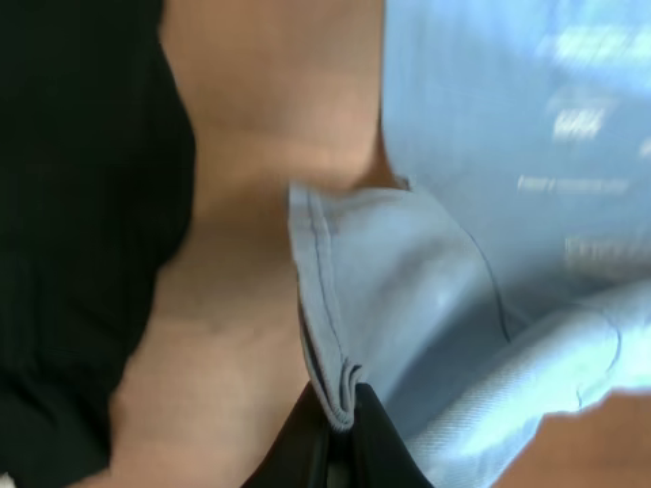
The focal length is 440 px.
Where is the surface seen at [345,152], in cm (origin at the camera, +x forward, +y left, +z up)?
(36.2, -1.6, 7.5)

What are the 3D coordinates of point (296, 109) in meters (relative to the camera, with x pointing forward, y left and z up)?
(0.352, 0.023, 0.107)

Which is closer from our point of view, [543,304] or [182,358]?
[543,304]

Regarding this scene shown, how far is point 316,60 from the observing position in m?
0.346

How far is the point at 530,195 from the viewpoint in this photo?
0.361 metres

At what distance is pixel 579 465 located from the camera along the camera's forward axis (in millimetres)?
447

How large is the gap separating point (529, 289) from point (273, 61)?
0.272 m

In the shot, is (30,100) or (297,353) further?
(297,353)

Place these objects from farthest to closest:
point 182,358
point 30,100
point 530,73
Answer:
1. point 182,358
2. point 530,73
3. point 30,100

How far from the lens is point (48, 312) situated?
0.356 metres

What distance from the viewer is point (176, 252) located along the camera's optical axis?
36.8 cm

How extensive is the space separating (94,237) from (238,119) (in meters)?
0.145

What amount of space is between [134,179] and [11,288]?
12.9 cm

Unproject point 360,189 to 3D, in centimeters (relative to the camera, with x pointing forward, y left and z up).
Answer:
(36.9, -2.9, 4.6)

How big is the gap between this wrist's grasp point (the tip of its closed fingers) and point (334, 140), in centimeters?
29.0

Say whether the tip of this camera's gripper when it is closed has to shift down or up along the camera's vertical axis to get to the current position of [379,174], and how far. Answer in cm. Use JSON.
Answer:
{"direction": "up", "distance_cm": 9.2}

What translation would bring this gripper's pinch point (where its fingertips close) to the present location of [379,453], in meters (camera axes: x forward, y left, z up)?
(-0.033, -0.005, 0.004)

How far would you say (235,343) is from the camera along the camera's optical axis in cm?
38.9

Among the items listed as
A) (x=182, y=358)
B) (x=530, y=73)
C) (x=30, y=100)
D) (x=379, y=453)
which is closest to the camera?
(x=379, y=453)

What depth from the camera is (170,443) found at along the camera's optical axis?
0.404m

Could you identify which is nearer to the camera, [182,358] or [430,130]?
[430,130]

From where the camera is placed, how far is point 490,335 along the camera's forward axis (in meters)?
0.344

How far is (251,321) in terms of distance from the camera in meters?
0.386

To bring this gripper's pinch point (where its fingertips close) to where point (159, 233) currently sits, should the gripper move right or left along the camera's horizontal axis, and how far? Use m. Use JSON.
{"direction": "left", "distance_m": 0.135}

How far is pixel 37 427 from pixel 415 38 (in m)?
0.436

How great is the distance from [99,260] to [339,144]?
212mm

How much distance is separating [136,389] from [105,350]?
50mm
